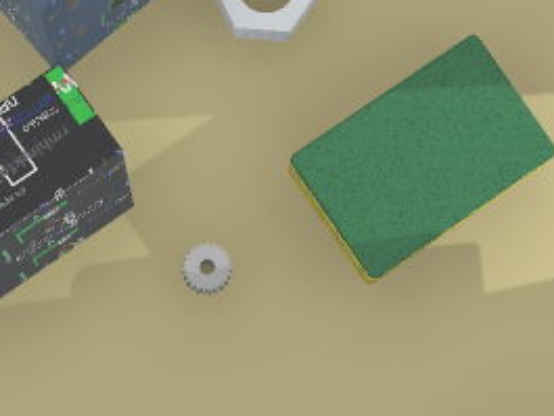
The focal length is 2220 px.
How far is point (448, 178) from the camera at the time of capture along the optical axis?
892 mm

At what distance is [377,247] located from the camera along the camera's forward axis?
887mm

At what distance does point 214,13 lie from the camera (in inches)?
36.56

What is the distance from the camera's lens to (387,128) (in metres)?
0.893

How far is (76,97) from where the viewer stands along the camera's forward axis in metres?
0.764

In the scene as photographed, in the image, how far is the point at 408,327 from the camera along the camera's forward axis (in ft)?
3.003

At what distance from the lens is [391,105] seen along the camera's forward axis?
2.935 ft
